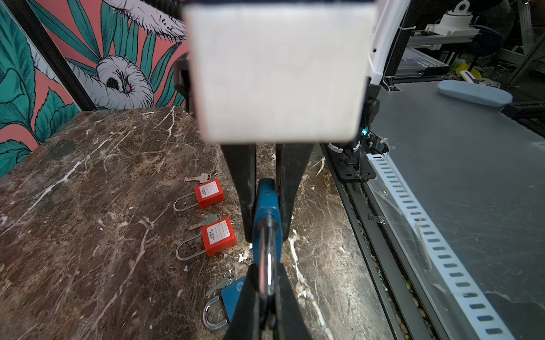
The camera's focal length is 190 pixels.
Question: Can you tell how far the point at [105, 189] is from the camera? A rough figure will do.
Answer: Maybe 381 mm.

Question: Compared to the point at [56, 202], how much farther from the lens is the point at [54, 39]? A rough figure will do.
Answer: The point at [54, 39] sits 176 mm further back.

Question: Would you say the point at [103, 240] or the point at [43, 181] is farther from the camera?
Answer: Probably the point at [43, 181].

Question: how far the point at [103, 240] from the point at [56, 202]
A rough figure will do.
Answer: About 155 mm apart.

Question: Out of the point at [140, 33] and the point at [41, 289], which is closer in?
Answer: It looks like the point at [41, 289] is nearer.

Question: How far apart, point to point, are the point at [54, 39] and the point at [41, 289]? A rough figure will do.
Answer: Roughly 637 mm in a straight line.

